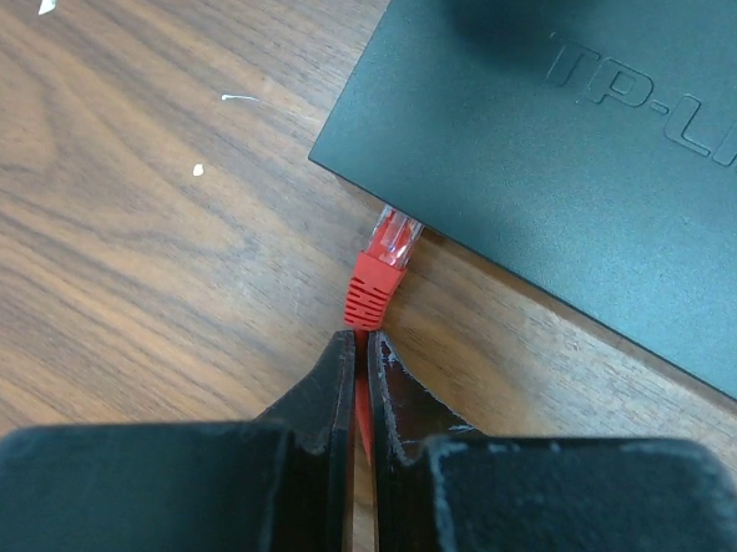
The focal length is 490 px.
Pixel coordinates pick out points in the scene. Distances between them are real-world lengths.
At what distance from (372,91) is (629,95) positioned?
65 millimetres

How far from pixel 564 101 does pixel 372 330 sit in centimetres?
8.0

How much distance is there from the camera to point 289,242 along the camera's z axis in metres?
0.158

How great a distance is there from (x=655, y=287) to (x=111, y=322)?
0.563 feet

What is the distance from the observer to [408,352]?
0.151 metres

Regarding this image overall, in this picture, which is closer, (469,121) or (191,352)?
(469,121)

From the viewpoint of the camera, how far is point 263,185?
16.0cm

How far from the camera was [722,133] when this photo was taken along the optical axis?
0.113 meters

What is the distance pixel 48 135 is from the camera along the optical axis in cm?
17.9

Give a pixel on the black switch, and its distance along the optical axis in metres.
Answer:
[558, 138], 0.123 metres

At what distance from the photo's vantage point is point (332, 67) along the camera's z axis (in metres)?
0.154

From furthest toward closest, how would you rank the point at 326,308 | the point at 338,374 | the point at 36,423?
the point at 36,423 → the point at 326,308 → the point at 338,374

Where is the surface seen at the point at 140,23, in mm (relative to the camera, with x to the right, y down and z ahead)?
(-79, -87, 169)

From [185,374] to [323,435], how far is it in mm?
110

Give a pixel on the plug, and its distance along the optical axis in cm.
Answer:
[377,276], 14.2 cm

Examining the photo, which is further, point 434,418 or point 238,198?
point 238,198

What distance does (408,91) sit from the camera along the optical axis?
0.134m

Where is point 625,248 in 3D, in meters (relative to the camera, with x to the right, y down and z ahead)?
(0.062, -0.007, 0.118)

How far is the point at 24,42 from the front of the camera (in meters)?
0.180
